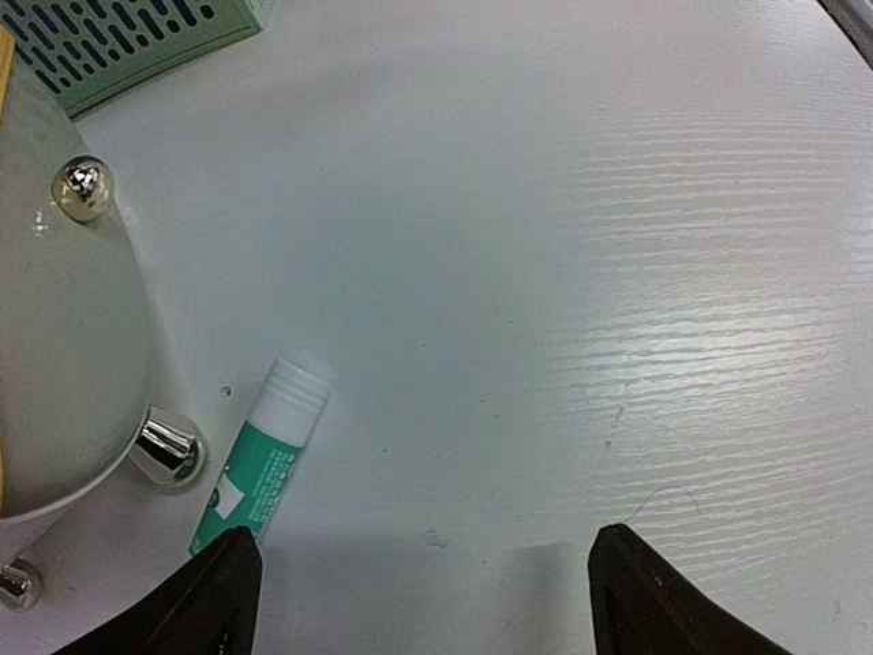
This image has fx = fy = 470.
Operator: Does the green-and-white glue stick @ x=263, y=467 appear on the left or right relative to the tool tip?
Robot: Pretty sure it's left.
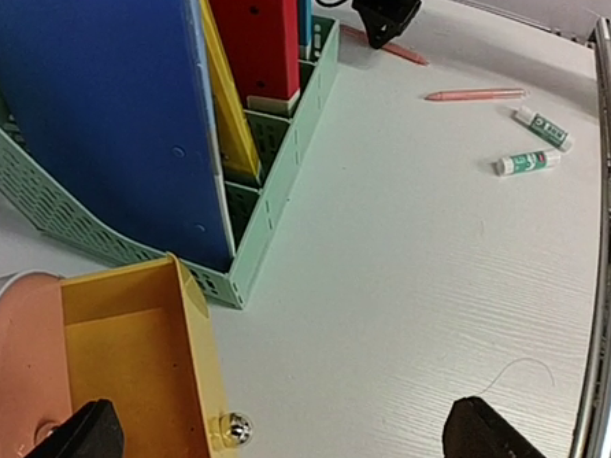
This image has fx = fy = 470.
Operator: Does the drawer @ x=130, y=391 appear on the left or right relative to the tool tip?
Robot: Pretty sure it's left.
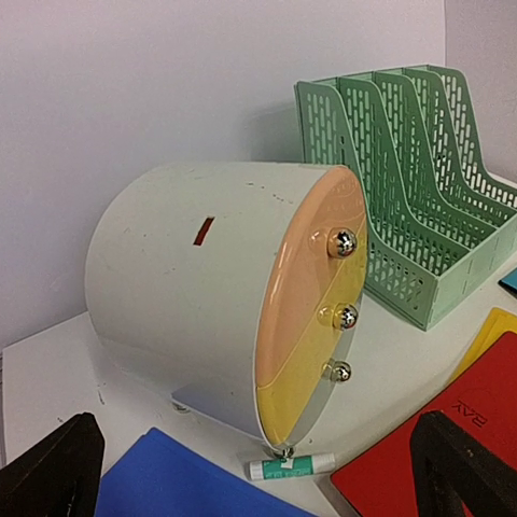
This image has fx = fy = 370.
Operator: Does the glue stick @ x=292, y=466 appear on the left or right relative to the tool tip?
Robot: Pretty sure it's right.
